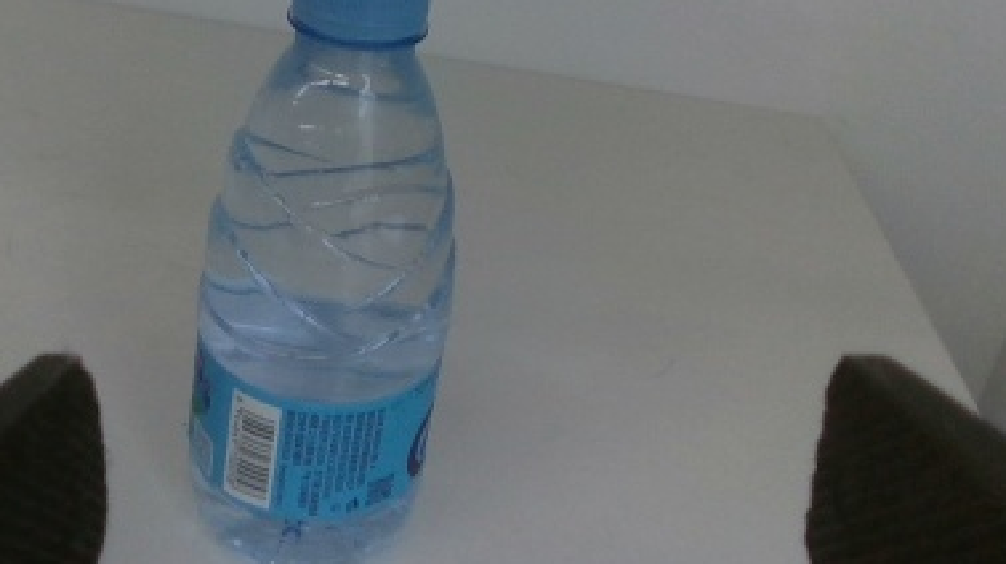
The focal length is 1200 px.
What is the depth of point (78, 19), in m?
0.630
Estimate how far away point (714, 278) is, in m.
0.490
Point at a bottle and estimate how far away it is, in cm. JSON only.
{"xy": [326, 296], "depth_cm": 27.9}
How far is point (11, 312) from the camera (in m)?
0.404
